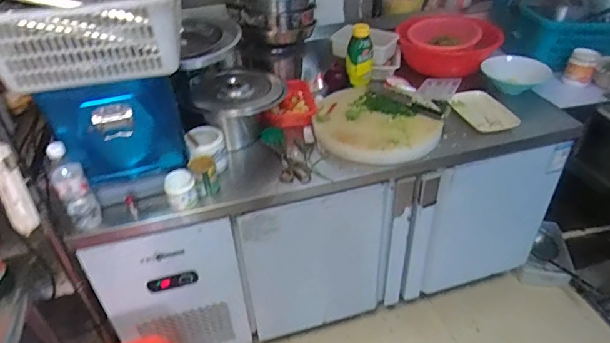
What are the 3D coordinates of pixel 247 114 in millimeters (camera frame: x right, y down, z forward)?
(-165, -162, 1265)

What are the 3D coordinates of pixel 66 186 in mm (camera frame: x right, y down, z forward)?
(-534, 33, 989)

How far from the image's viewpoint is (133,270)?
3.787 ft

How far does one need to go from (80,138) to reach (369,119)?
2.509 feet

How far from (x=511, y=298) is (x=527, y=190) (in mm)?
500

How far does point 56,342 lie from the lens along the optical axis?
1.20 m

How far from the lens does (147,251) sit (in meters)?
1.14

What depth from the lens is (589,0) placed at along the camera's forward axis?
1.52 m

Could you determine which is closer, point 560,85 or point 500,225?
point 560,85

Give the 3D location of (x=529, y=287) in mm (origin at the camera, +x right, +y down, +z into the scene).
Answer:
(925, 479, 1825)

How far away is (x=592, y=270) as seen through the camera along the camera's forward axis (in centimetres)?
185.4

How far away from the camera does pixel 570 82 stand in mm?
1497

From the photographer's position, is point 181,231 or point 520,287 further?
point 520,287

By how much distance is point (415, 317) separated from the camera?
1713 mm

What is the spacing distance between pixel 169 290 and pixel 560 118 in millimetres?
1273

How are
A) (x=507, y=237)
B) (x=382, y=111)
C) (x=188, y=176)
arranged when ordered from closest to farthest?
(x=188, y=176) → (x=382, y=111) → (x=507, y=237)

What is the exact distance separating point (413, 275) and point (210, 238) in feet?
2.55

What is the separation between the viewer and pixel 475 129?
1347mm

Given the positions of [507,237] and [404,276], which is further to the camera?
[507,237]

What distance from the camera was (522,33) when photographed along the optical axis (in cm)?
158.3

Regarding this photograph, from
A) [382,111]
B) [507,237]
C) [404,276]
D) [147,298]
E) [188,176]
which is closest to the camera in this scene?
[188,176]

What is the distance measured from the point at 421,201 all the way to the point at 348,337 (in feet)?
2.06

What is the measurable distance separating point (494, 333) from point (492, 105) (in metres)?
0.90
